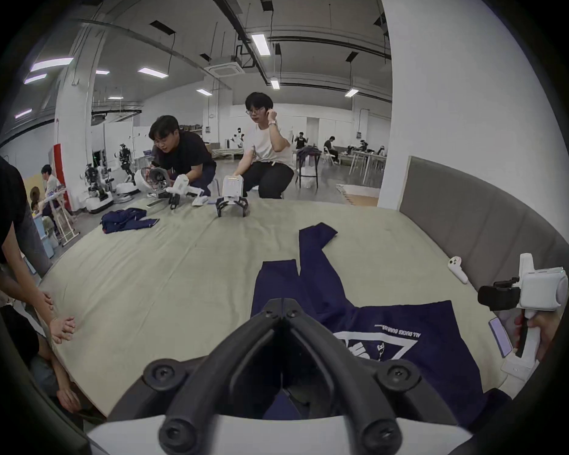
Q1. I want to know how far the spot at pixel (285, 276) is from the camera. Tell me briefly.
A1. From the lens, the spot at pixel (285, 276) is about 434 millimeters away.

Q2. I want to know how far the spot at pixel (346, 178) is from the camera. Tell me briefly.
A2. From the lens, the spot at pixel (346, 178) is about 4368 millimeters away.

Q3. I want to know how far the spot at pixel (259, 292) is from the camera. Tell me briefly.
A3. From the lens, the spot at pixel (259, 292) is about 396 millimeters away.

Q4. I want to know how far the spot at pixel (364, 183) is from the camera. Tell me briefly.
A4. From the lens, the spot at pixel (364, 183) is about 4017 millimeters away.

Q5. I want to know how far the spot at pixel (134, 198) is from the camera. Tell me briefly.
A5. From the lens, the spot at pixel (134, 198) is about 2524 millimeters away.

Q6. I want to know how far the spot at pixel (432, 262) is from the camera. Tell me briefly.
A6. From the lens, the spot at pixel (432, 262) is about 520 millimeters away.

